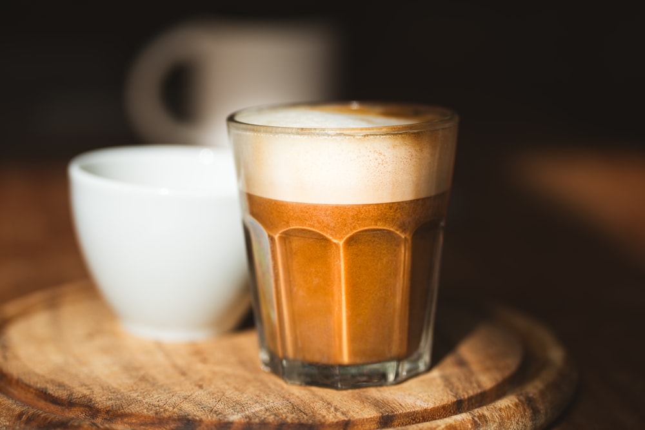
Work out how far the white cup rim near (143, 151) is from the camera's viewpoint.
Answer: The camera is 44.5 centimeters from the white cup rim near (143, 151).
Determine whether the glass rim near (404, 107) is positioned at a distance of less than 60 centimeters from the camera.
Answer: Yes
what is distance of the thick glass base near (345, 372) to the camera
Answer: 36.6 centimeters from the camera.
